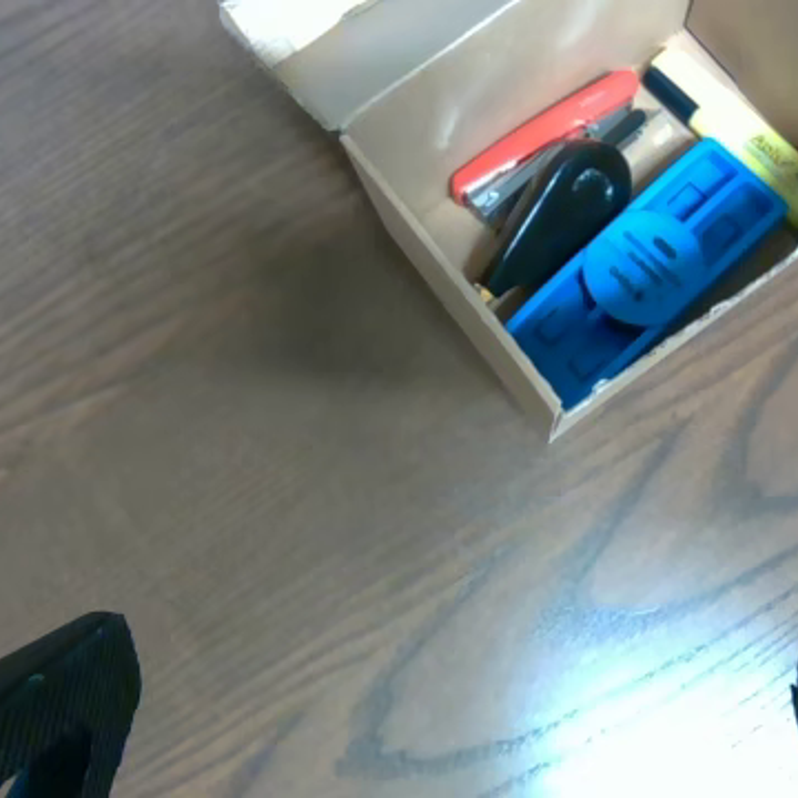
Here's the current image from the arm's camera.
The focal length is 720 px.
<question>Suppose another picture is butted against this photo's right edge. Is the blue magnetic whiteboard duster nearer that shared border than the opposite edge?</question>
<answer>yes</answer>
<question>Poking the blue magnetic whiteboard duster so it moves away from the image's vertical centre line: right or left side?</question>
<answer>left</answer>
